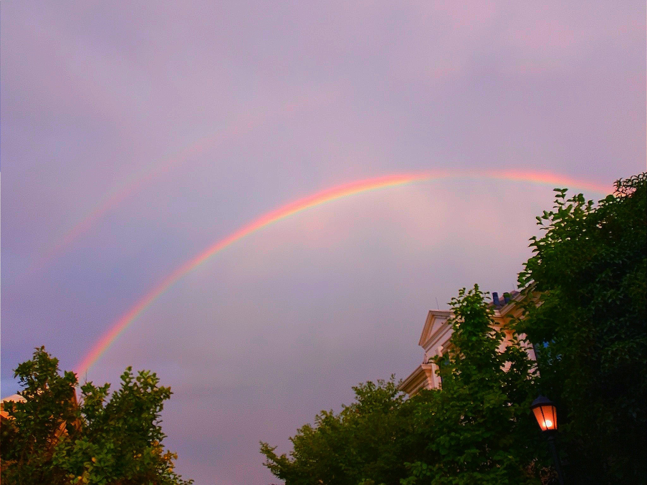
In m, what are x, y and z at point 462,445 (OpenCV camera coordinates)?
(4.19, 6.14, 17.19)

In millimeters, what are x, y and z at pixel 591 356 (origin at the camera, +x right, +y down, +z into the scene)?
(5504, 2351, 11664)

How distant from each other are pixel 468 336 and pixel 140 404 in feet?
34.8

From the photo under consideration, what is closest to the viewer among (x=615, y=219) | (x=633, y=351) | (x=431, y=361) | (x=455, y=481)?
(x=633, y=351)

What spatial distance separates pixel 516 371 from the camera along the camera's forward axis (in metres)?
18.3

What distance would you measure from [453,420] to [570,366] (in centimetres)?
566

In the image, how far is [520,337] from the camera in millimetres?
29375

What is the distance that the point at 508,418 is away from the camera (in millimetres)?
16922

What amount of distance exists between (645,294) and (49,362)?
16139 millimetres

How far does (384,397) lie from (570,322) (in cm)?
1958

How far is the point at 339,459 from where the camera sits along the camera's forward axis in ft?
90.0

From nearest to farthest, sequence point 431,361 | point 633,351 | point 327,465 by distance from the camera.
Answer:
point 633,351, point 431,361, point 327,465

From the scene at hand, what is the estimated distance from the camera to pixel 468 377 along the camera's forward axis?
712 inches

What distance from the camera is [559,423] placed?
52.7ft

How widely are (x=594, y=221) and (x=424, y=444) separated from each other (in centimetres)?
1153

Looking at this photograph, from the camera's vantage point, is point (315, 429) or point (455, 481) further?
point (315, 429)

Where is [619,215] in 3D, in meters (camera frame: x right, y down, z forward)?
(6.81, -0.61, 13.08)

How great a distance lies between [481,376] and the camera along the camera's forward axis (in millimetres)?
17359

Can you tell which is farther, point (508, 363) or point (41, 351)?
point (508, 363)

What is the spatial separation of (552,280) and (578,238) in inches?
61.5

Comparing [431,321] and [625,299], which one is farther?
[431,321]

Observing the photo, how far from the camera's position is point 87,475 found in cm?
1515

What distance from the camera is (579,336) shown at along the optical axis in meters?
11.8
